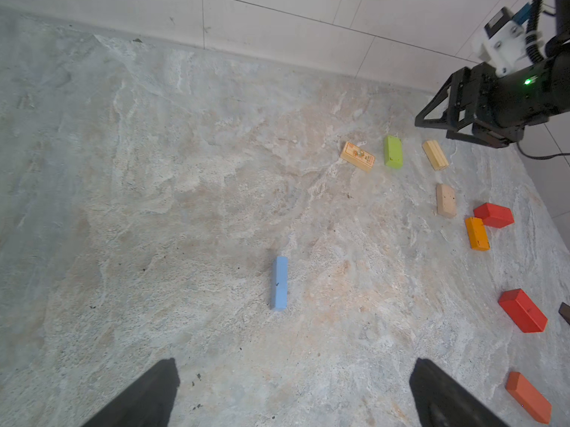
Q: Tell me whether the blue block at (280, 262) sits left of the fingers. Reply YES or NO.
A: YES
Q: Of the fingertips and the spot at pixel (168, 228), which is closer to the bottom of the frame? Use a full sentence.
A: The fingertips are nearer the bottom of the frame than the spot at pixel (168, 228).
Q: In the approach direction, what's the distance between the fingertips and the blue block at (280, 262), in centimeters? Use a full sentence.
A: The along-axis distance from the fingertips to the blue block at (280, 262) works out to 20.7 cm.
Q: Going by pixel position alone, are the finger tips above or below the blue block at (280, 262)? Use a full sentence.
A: The finger tips appear below the blue block at (280, 262) in the 2D image.
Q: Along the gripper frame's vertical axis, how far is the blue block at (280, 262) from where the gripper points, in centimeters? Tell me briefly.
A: The gripper should go 9.3 cm down.
